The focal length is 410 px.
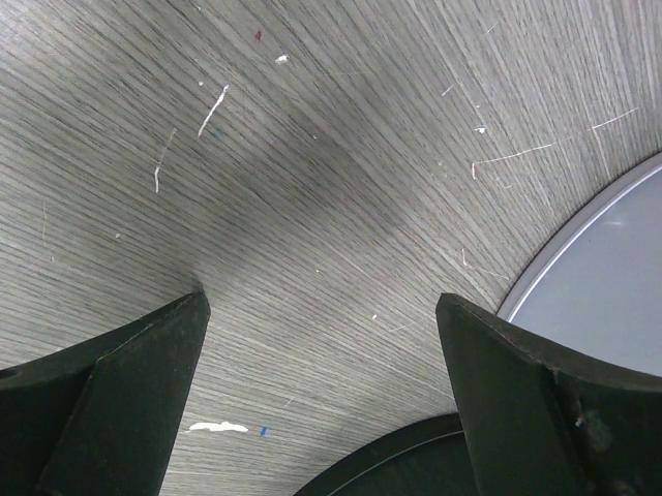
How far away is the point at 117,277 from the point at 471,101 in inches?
5.48

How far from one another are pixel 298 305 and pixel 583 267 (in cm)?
15.9

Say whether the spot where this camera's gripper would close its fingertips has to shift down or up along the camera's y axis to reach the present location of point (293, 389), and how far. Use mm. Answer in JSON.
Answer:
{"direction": "down", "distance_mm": 50}

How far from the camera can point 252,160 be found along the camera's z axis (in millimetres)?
129

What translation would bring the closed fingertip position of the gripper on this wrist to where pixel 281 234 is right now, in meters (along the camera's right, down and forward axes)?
(-0.014, -0.025, 0.000)

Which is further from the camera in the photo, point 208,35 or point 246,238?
point 246,238

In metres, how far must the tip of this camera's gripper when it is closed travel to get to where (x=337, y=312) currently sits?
0.038

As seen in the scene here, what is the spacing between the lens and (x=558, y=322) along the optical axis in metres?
0.231

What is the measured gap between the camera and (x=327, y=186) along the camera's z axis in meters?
0.145

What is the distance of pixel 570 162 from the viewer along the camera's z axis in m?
0.194

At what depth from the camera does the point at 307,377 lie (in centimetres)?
20.3

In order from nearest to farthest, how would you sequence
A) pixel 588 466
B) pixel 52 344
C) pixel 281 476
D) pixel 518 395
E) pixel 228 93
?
pixel 588 466 < pixel 518 395 < pixel 228 93 < pixel 52 344 < pixel 281 476

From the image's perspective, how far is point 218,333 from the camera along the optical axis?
0.163 metres

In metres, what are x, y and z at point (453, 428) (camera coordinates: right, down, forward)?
(0.090, 0.123, 0.283)

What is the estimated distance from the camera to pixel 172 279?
5.55 inches

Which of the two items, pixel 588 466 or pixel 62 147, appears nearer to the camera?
pixel 588 466

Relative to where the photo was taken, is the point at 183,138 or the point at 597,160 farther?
the point at 597,160

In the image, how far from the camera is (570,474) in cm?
7.1

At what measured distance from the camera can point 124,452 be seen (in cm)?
9.2

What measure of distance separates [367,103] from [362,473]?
0.738ft

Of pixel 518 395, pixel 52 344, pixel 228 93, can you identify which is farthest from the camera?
pixel 52 344

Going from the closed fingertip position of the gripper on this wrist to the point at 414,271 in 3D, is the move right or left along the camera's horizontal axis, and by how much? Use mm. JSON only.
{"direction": "right", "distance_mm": 44}

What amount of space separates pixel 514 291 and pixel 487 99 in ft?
0.401

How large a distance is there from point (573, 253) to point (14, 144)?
243 millimetres

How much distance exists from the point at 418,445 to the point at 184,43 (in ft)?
0.867

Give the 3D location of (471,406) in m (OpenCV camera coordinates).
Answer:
(0.042, 0.044, 0.116)

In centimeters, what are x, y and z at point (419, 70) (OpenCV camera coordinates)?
(3.1, -6.1, 13.5)
